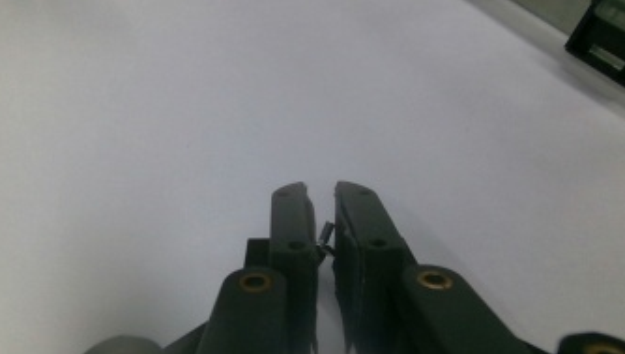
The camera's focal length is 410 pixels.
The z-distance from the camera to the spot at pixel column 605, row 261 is 12 cm.
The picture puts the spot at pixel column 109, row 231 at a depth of 13 cm.
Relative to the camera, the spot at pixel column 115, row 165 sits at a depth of 15 cm.
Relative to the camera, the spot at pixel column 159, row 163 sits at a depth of 14 cm.
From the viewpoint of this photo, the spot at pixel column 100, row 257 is 12 cm away.
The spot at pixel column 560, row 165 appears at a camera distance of 13 cm.
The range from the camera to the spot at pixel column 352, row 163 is 14 cm.
